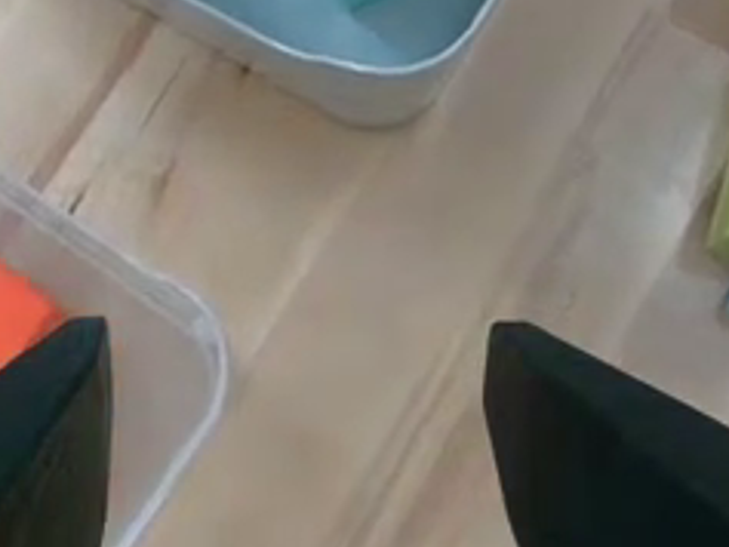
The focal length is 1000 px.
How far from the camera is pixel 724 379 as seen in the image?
313 mm

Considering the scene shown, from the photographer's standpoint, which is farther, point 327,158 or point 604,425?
point 327,158

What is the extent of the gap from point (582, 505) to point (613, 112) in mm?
254

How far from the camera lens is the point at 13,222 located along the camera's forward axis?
1.043 feet

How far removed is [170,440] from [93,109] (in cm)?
11.2

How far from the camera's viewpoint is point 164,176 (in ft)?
1.051

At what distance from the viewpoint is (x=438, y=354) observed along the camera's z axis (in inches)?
12.34

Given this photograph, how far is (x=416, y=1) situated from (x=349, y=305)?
0.336 feet

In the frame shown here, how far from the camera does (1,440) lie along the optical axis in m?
0.075

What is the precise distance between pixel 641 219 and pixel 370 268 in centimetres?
8.4

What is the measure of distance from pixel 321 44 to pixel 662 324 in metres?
0.137

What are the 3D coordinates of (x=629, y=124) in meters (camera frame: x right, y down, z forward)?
(0.082, -0.048, 0.324)

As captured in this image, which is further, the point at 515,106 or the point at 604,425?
the point at 515,106

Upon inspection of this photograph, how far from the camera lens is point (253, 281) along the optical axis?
31.6cm

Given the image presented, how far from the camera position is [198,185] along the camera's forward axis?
0.320m

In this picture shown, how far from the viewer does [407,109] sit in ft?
0.988

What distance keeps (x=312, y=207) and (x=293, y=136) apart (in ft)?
0.080

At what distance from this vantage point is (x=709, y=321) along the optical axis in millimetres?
316

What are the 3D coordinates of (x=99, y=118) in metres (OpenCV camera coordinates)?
(-0.089, -0.052, 0.323)

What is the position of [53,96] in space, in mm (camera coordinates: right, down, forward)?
(-105, -60, 324)
